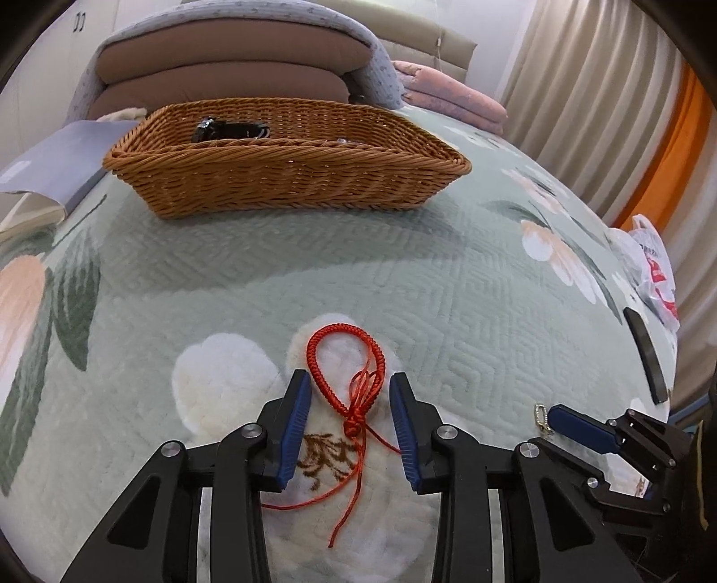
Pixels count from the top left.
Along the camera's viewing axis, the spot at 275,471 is 0.07 metres out.
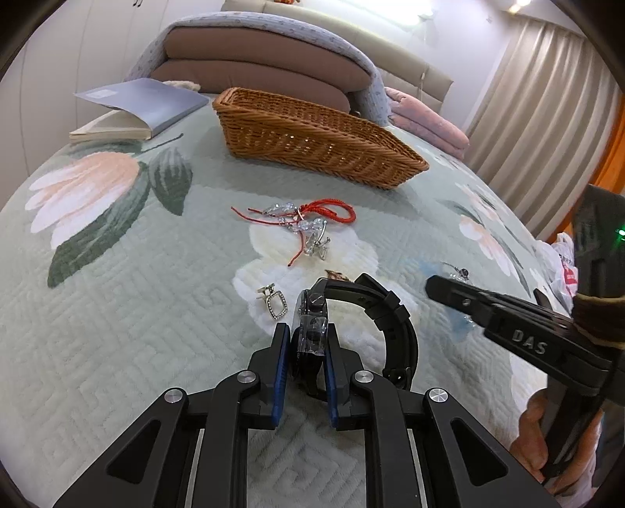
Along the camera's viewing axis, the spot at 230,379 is 0.07 metres out.
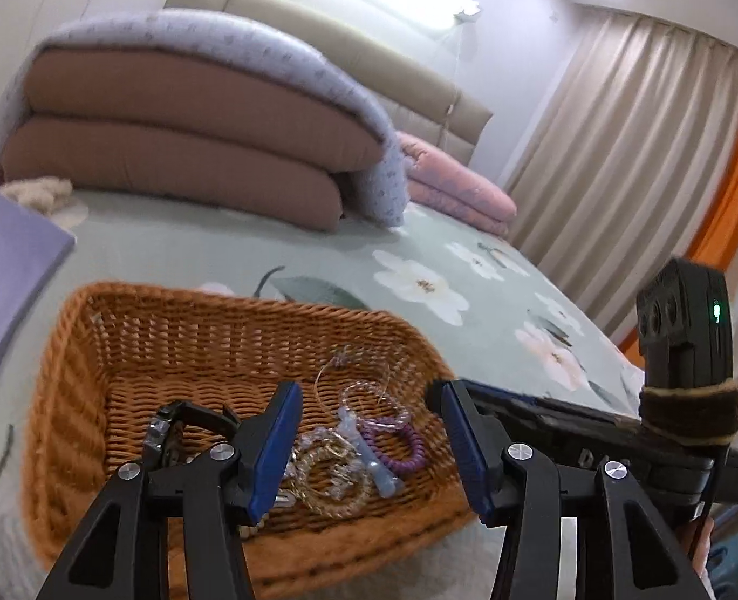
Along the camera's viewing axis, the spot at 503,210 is 1.37 metres out.
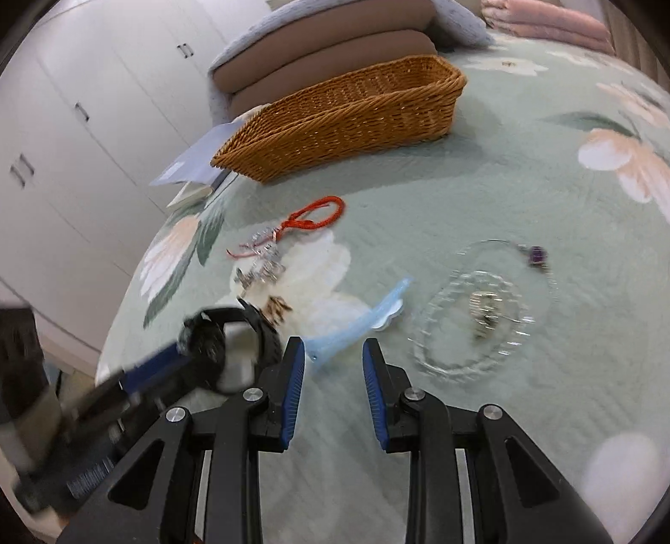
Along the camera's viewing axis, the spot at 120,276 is 0.83 metres out.
